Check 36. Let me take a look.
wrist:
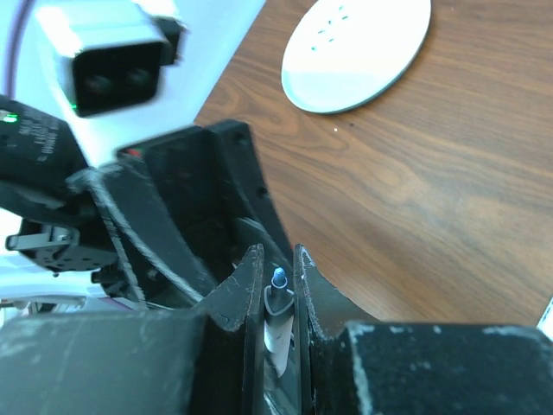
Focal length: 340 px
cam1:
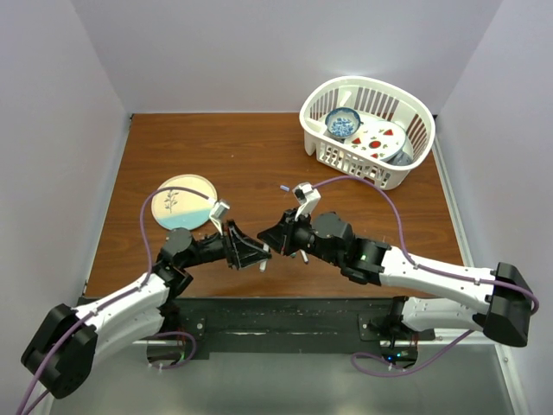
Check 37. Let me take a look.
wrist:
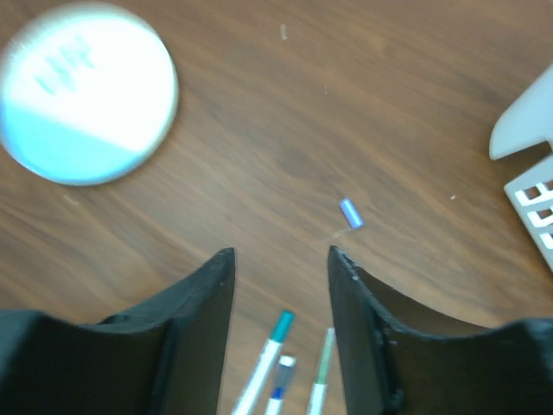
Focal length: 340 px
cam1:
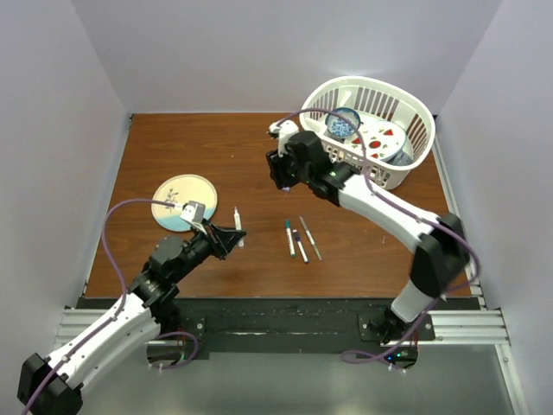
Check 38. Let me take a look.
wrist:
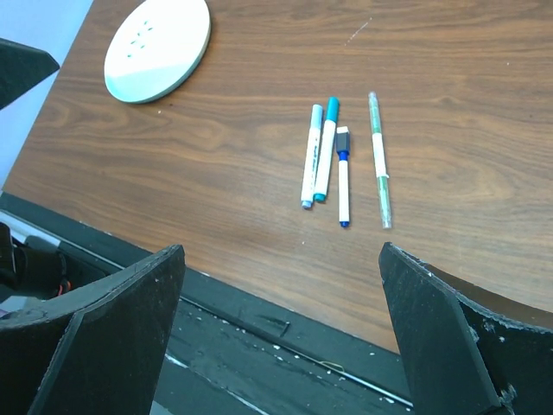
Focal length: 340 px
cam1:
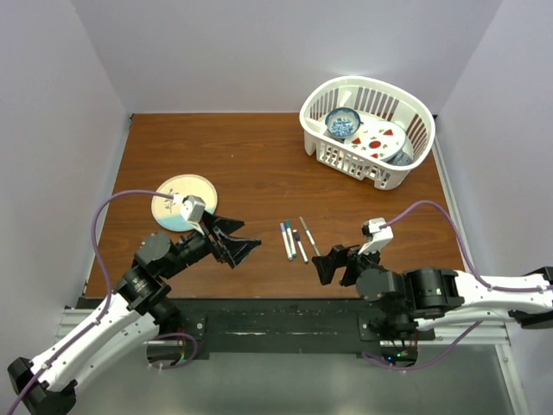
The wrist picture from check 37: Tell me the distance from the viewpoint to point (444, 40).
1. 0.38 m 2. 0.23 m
1.
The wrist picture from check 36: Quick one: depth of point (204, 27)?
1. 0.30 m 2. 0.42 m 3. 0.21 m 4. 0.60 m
4.
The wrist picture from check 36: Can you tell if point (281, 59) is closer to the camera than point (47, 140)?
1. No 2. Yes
1.
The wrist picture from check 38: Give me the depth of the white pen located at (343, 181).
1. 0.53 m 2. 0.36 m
2.
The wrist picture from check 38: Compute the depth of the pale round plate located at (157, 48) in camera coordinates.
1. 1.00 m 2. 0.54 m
2.
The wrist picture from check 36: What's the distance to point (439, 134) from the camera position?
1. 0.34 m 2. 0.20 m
1.
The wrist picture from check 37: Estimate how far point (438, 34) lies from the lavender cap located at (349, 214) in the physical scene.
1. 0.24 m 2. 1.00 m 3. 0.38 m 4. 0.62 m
1.
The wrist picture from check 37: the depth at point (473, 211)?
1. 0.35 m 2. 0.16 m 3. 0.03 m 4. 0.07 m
1.
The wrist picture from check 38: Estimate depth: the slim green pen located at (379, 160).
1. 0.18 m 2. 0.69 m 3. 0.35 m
3.
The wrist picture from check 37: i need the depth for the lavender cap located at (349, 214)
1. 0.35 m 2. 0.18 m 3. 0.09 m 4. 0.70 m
1.
